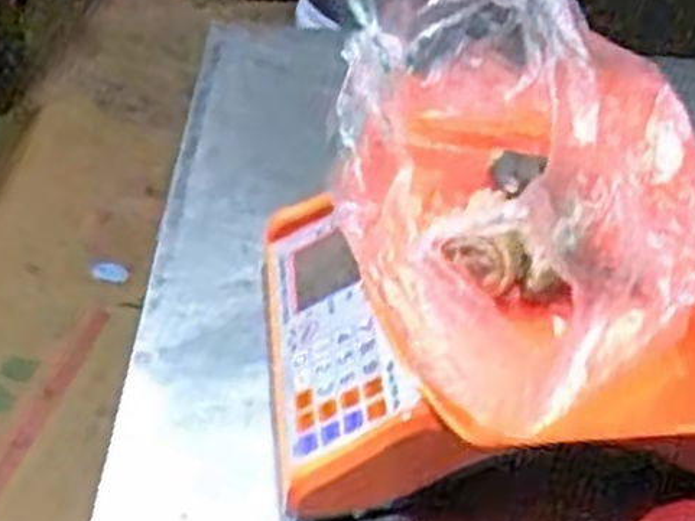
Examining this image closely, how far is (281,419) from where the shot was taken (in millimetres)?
686

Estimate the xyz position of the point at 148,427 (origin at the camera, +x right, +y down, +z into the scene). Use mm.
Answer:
(-130, 109, 725)

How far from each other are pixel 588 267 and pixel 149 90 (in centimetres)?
205.9

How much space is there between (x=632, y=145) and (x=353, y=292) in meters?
0.211

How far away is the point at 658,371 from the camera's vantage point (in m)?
0.629

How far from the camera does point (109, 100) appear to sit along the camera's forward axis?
2497 mm

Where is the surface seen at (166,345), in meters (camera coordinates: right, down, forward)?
(-0.127, 0.060, 0.786)

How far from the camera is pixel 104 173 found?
2.163 m

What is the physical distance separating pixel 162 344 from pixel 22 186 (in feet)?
4.717

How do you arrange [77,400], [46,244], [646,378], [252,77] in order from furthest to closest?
[46,244] → [77,400] → [252,77] → [646,378]

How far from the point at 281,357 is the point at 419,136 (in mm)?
173

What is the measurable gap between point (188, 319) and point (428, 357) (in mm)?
288

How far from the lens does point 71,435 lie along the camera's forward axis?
5.951 feet

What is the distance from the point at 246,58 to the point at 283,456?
539 millimetres

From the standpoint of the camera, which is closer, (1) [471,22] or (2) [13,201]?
(1) [471,22]

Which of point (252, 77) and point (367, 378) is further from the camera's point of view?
point (252, 77)

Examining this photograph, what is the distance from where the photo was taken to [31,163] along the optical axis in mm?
2152

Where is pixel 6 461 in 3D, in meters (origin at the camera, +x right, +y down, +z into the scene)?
(-0.543, 0.321, 1.789)

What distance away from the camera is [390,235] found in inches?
25.16

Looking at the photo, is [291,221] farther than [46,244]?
No

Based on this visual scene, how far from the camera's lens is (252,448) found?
2.346 feet

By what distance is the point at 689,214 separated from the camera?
1.942 ft

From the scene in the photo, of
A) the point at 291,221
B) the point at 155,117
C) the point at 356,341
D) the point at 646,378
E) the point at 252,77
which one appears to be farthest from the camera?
the point at 155,117
